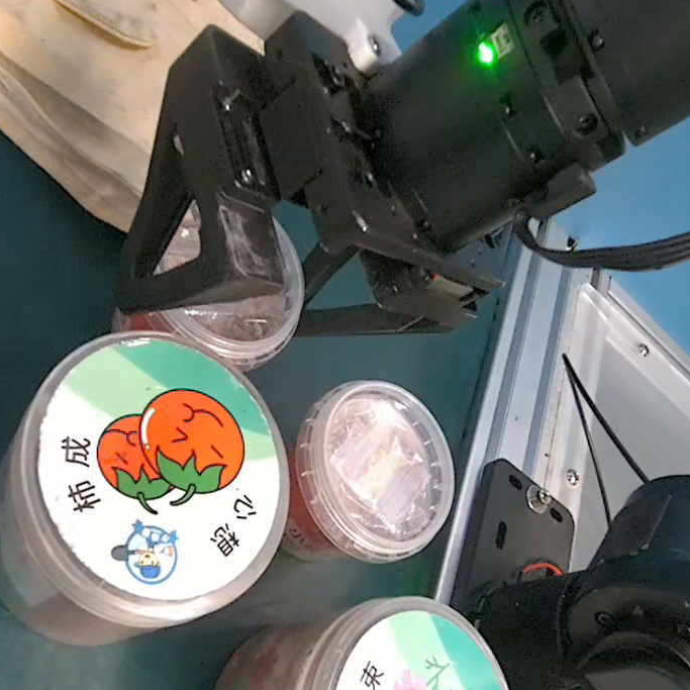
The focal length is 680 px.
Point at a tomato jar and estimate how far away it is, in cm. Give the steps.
Location: (135, 502)
Edge pixels: (14, 439), (267, 565)
Apparent size = √((267 − 14)² + (565 − 439)²) = 283 px
True size ≈ 8.0 cm
Distance = focal length × true size / apparent size = 680 × 8.0 / 283 = 19.2 cm
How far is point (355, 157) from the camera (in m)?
0.189
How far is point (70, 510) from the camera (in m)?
0.182
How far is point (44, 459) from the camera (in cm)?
18.2
